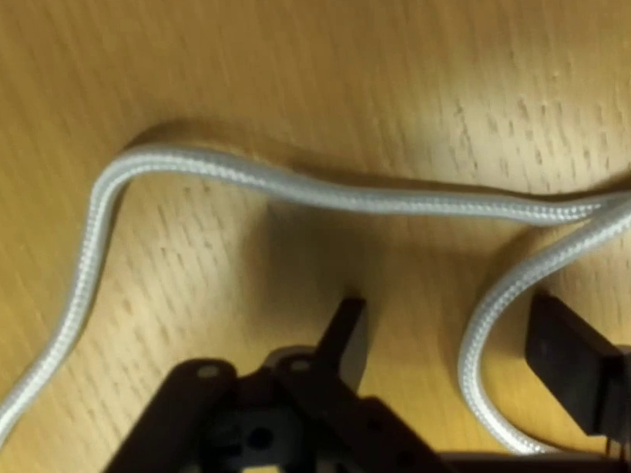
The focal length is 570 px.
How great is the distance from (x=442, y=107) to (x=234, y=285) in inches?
2.91

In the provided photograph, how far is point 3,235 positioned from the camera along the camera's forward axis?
0.155 m

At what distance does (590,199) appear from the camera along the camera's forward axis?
150 millimetres

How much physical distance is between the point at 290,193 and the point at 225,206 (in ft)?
0.060

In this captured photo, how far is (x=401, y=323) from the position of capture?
16.3 cm

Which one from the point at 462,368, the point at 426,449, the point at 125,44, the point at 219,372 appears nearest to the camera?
the point at 426,449

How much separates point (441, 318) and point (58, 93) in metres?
0.118

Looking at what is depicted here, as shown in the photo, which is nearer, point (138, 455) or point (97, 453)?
point (138, 455)

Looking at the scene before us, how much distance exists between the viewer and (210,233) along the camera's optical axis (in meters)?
0.155

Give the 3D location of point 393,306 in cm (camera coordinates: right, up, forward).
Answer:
(2.2, -2.0, 16.1)

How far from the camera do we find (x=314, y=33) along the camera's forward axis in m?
0.140

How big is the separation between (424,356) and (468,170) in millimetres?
56

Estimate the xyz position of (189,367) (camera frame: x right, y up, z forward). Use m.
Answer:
(-0.026, -0.028, 0.120)

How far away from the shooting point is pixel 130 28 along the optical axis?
140mm

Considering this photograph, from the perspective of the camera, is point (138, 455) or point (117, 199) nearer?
point (138, 455)

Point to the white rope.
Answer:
(404, 202)

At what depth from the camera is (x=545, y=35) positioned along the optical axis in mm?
140

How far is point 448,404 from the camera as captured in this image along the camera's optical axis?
0.170 metres
